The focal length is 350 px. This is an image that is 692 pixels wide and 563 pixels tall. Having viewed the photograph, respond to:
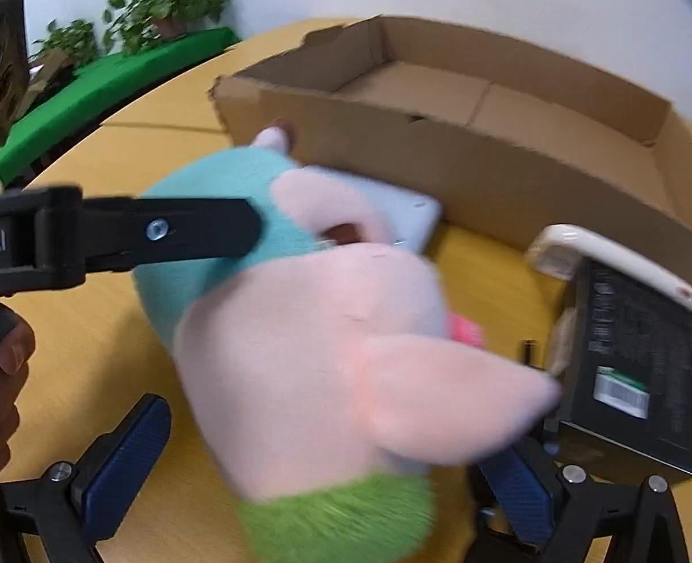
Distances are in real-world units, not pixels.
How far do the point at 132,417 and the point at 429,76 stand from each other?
49.8 centimetres

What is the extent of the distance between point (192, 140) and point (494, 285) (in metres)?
0.34

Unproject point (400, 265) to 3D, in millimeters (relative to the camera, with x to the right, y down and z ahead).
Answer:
(16, -5, 106)

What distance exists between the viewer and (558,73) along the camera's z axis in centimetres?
34.9

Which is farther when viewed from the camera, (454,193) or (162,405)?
(454,193)

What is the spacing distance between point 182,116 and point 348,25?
0.25m

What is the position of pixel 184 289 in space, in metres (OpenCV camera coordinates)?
(-0.055, 0.002, 0.111)

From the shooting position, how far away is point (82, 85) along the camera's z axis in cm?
81.0

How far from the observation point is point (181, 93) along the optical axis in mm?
473

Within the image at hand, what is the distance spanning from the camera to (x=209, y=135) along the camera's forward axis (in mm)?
354

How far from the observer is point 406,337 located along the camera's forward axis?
0.295 feet

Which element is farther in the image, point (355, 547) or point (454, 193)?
point (454, 193)

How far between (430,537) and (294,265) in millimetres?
127

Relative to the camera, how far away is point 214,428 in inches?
3.63

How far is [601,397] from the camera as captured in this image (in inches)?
4.40

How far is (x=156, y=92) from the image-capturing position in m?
0.51

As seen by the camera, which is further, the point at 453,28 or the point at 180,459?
the point at 453,28

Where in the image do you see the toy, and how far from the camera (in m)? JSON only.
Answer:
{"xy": [314, 343], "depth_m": 0.092}
